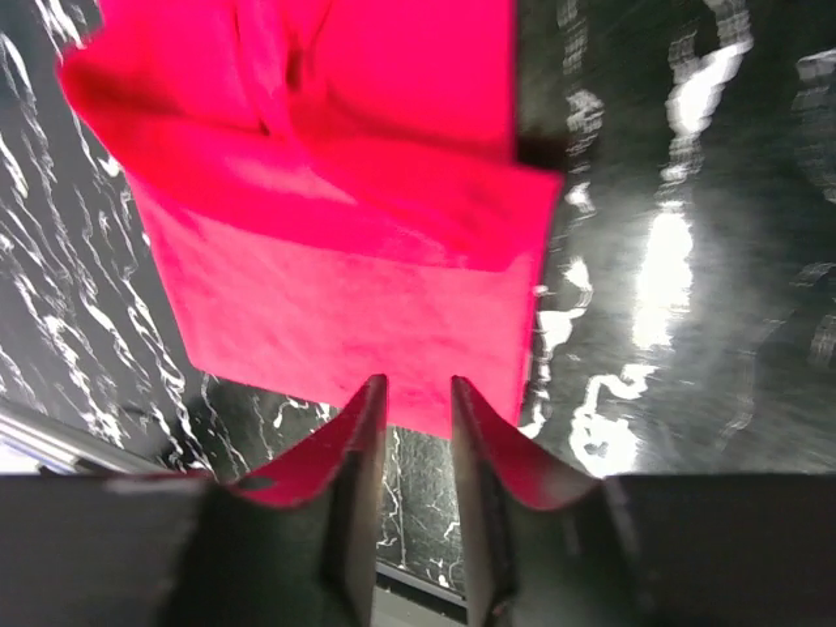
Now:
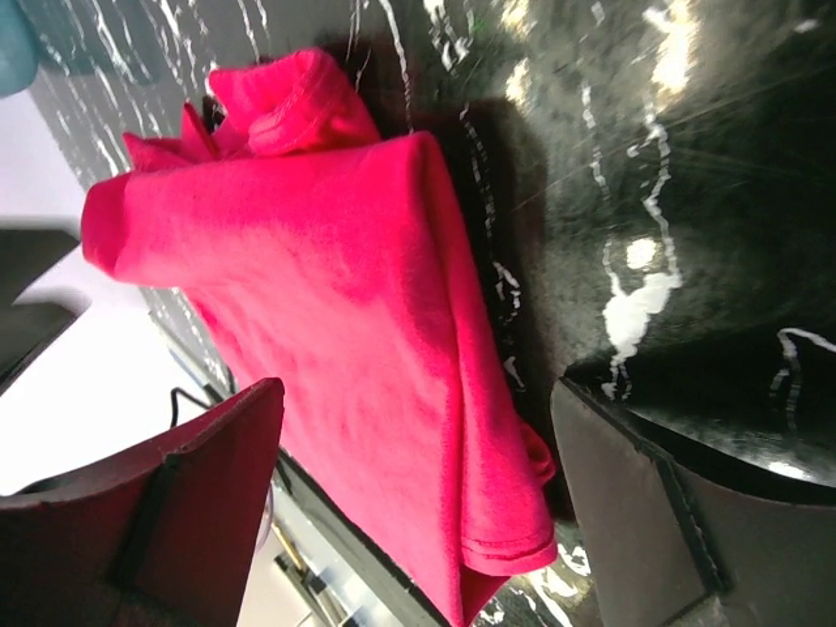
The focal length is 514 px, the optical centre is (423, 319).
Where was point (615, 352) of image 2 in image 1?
[686, 131]
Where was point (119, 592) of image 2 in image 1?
on the gripper
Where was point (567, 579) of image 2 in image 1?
[618, 415]
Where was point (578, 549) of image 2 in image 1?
[632, 369]
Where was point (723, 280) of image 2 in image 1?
[774, 33]
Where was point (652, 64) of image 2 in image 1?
out of view
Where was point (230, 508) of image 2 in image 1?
on the gripper
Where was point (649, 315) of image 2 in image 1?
[716, 86]
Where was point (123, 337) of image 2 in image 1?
out of view
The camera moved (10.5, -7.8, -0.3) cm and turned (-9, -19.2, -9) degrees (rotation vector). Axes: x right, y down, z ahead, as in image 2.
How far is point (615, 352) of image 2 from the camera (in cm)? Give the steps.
Same point in image 1: (686, 131)
Lens distortion: small
Corrected for the turn = (686, 131) rotated by (9, 19.2, 9) degrees = (1050, 34)
Shift in x = 1050 - 615 = 435 px
Pixels from centre = 1050 - 423 = 627 px
Depth = (focal length * move right - pixels from centre * move ahead) / shift = (514 * 10.5 - 627 * (-0.3)) / 435 = (5397 - (-188.1)) / 435 = 5585.1 / 435 = 12.8 cm
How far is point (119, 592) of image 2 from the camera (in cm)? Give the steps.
Same point in image 1: it moves with the camera, so can't triangulate
Estimated depth ~ 6.8 cm
